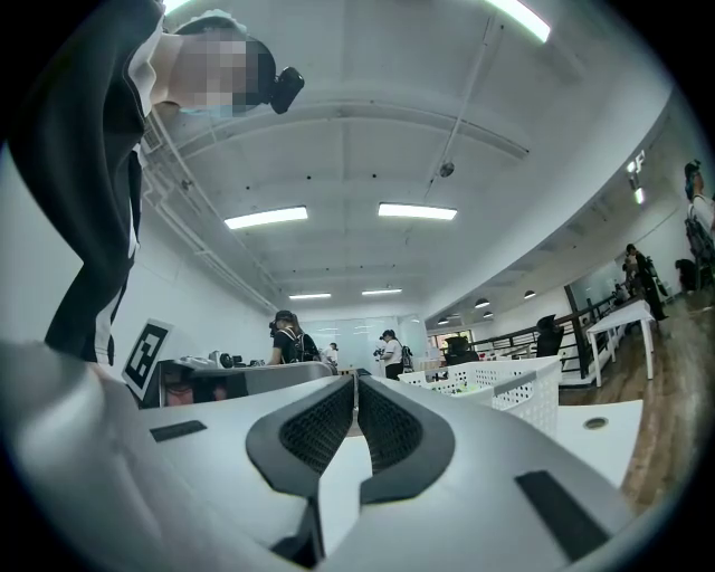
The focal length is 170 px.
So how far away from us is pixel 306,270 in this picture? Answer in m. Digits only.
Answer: 5.08
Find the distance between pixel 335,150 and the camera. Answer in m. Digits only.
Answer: 1.96
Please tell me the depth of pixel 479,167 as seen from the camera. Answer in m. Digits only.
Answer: 2.09
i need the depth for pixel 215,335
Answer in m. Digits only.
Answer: 2.91
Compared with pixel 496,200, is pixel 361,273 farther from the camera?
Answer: Yes
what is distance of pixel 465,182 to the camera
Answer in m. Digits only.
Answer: 2.42
